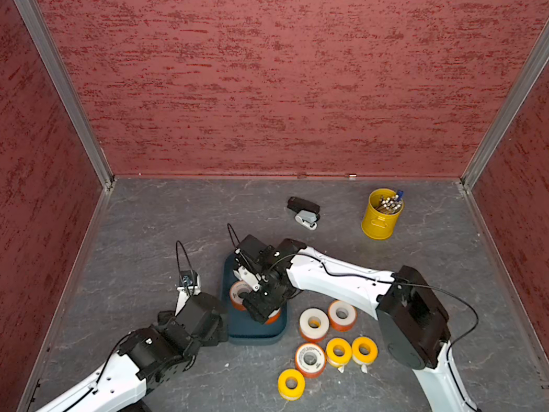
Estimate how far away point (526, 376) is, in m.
0.859
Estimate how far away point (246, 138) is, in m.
1.147
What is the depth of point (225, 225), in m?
1.116
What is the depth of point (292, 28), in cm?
88.5
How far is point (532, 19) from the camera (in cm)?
88.0
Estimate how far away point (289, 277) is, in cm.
65.6
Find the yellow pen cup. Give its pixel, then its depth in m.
(385, 206), 0.944 m
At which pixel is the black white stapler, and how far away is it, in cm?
(307, 215), 109.8 cm
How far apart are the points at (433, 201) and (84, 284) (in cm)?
104.1
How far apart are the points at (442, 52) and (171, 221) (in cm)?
85.5
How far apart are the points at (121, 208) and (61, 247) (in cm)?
20.8
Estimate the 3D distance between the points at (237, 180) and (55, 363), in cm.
69.7
